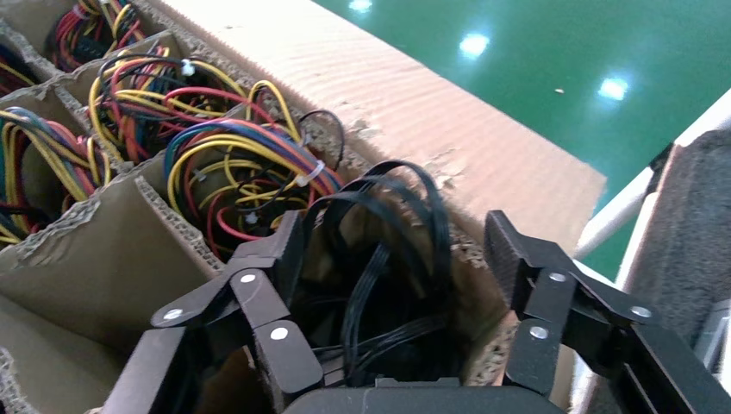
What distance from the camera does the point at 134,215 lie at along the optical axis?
0.179m

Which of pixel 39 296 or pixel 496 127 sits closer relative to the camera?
pixel 39 296

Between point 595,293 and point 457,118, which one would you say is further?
point 457,118

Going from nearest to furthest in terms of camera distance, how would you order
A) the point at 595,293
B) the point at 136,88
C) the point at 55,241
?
the point at 595,293 → the point at 55,241 → the point at 136,88

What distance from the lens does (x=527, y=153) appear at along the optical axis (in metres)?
0.229

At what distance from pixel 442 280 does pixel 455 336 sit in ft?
0.111

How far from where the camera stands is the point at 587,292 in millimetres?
104

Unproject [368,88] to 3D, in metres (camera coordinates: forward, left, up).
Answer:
(0.236, 0.000, 0.077)

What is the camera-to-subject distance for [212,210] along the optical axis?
0.652 feet

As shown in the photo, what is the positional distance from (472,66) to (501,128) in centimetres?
164.0

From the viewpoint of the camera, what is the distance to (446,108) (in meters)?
0.243

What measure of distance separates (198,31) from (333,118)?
4.56 inches

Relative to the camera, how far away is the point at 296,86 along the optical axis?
0.217 m

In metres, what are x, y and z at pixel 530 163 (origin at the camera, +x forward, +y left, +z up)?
(0.222, -0.096, 0.028)

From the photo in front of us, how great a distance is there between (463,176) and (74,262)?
0.637 ft

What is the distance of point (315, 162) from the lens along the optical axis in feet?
0.565

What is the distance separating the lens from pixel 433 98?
24.6 cm

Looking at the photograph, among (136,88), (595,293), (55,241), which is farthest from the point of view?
(136,88)

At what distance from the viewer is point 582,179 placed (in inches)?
8.83

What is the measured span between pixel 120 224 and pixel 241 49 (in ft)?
0.408

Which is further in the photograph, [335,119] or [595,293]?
[335,119]

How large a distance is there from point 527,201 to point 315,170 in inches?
4.43

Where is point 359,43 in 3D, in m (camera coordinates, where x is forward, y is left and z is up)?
(0.277, 0.007, 0.124)
